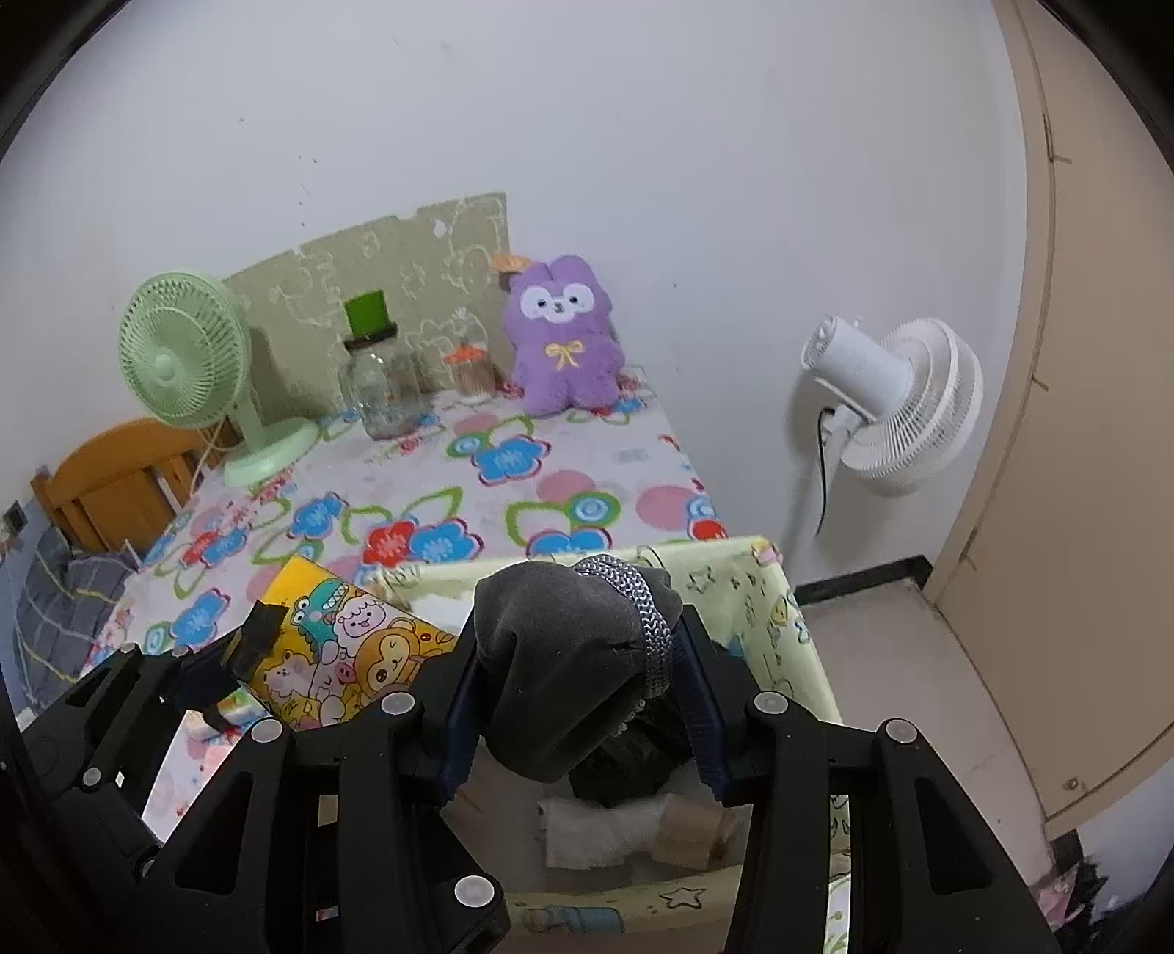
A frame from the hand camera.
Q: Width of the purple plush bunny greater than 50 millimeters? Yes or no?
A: Yes
